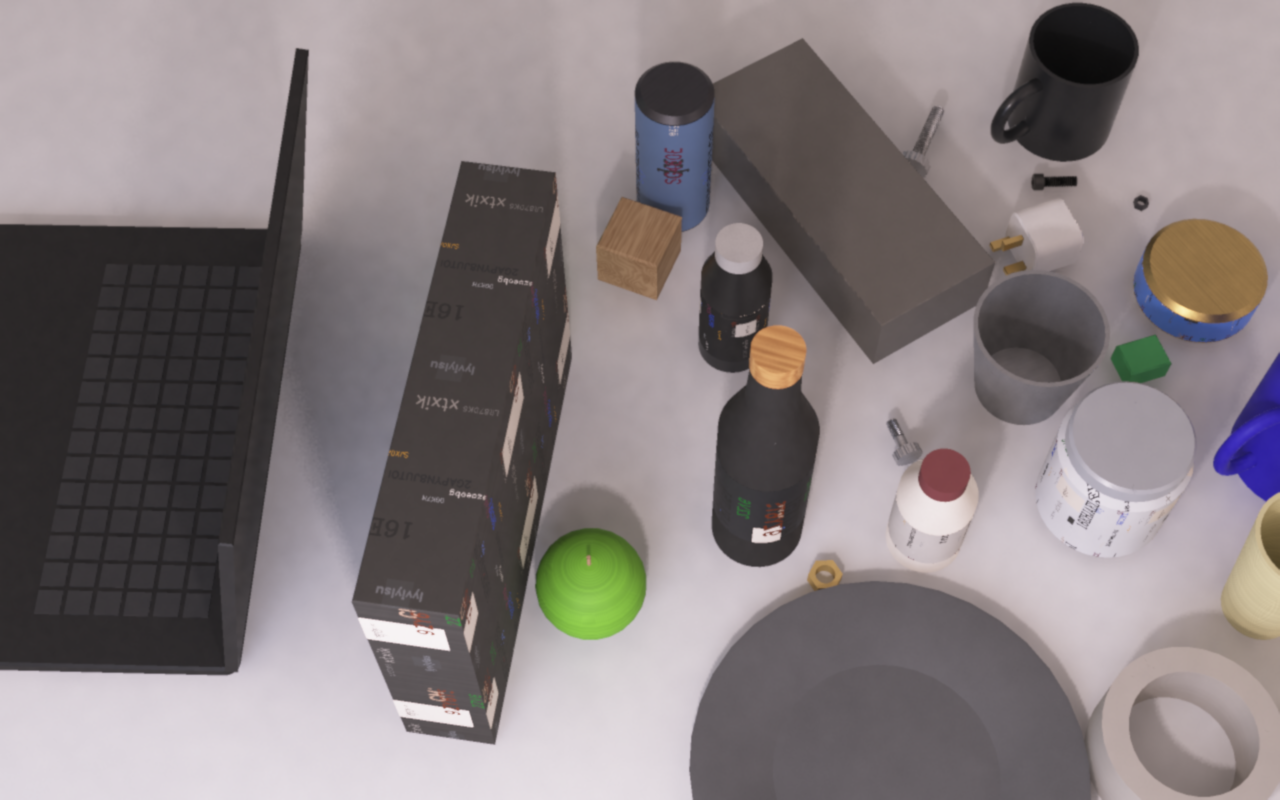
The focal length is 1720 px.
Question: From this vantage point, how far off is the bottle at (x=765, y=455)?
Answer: 98.5 cm

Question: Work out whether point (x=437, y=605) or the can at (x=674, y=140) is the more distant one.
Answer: the can at (x=674, y=140)

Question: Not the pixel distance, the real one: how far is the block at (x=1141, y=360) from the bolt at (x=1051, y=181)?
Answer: 16.2 cm

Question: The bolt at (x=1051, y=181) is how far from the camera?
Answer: 124.8 cm

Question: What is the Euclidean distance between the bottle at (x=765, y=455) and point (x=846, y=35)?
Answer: 47.0 cm

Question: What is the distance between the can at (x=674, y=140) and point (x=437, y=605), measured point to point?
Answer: 40.4 cm

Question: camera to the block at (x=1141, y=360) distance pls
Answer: 116.4 cm

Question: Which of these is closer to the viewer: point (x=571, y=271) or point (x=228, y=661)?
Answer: point (x=228, y=661)

